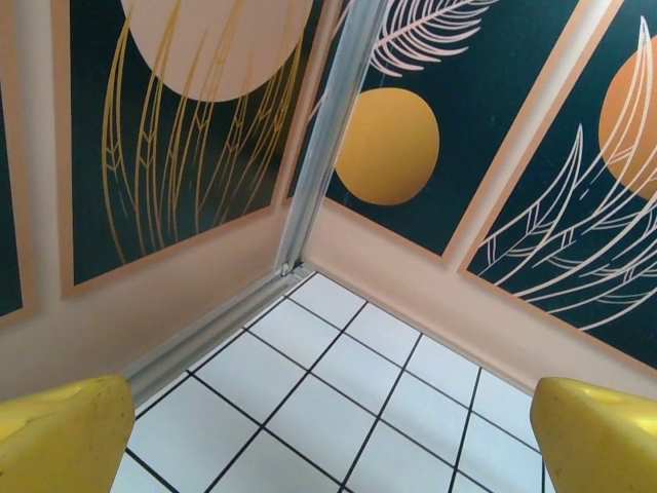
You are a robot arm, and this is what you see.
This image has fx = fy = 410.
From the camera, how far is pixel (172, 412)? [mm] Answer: 407 mm
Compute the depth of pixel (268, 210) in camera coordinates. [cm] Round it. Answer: 61 cm
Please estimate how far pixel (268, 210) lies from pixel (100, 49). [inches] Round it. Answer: 14 in
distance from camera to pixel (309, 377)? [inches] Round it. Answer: 20 in
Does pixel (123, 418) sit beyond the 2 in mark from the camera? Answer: Yes
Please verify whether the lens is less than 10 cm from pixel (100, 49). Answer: No
